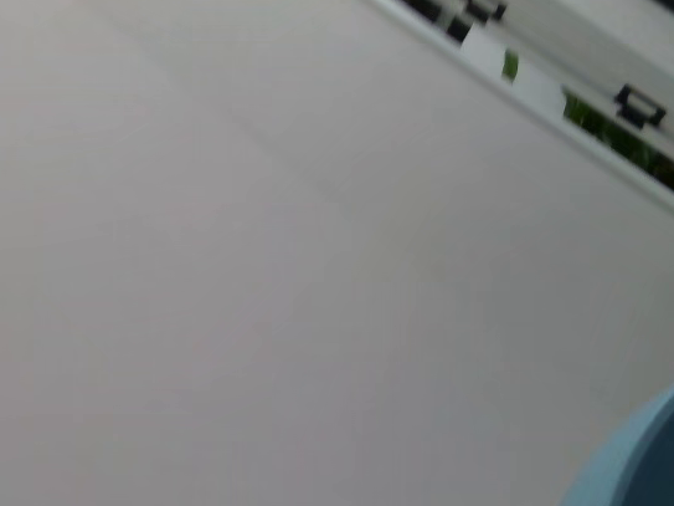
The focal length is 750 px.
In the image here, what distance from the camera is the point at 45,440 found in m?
0.470

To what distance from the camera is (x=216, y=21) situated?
3.082 feet

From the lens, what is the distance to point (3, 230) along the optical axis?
573 mm

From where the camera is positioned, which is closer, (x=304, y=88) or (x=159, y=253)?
(x=159, y=253)

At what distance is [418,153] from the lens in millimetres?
871

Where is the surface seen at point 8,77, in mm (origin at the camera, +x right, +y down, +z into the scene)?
(-304, -162, 711)

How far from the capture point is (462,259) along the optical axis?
29.33 inches

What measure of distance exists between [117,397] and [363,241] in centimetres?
28.6

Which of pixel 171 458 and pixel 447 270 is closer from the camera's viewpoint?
pixel 171 458

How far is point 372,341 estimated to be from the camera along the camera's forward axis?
0.604m

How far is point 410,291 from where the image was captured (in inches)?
26.34

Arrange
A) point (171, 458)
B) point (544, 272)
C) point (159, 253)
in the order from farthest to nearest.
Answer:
point (544, 272)
point (159, 253)
point (171, 458)

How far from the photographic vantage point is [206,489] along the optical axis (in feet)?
1.543

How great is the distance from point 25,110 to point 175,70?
0.604 ft

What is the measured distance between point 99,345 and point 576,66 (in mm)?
1971

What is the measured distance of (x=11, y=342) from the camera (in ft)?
1.685

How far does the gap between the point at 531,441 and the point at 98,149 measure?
44.2cm

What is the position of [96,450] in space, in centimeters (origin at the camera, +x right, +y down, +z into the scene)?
(-14.9, 12.3, 47.2)

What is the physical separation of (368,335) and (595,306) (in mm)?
274

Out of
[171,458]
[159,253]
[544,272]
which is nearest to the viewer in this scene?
[171,458]

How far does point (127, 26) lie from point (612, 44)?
1.663 m

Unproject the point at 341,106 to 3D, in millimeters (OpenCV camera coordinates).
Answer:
(6, -173, 895)

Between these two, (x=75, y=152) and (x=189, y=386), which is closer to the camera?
(x=189, y=386)
